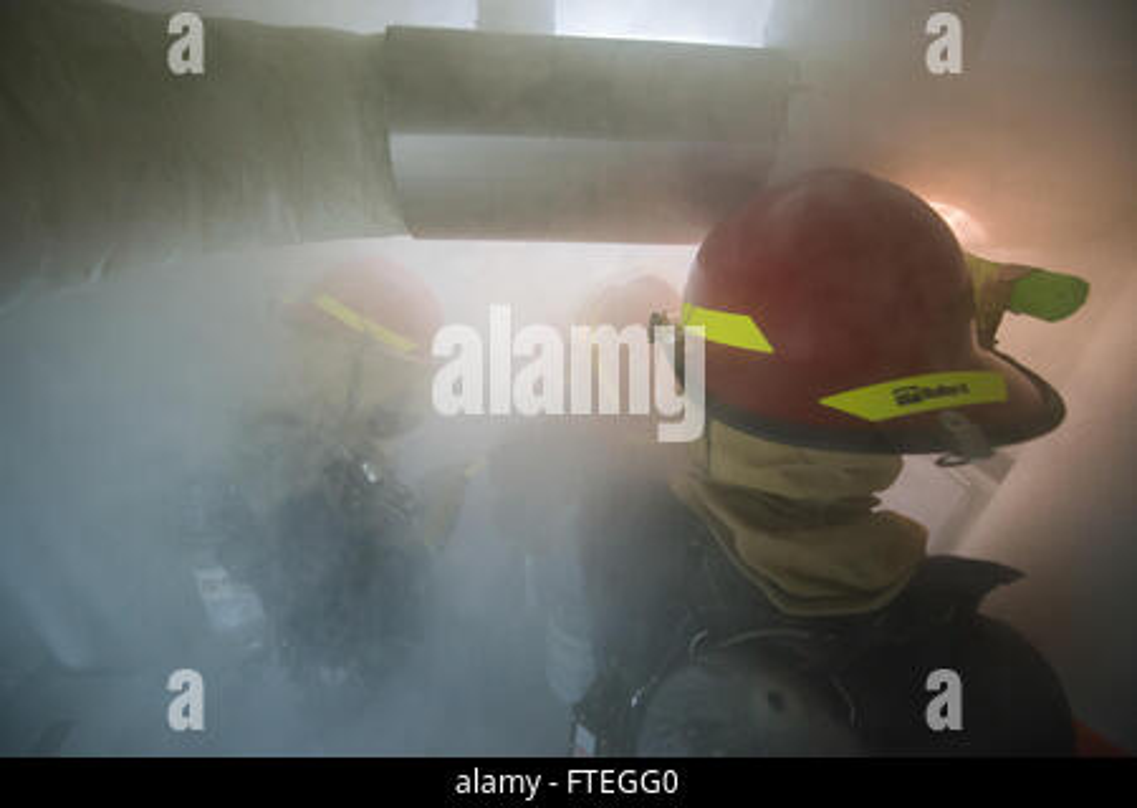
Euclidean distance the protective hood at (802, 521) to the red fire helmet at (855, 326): 170 mm.
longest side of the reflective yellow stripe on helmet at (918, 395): 142 mm.
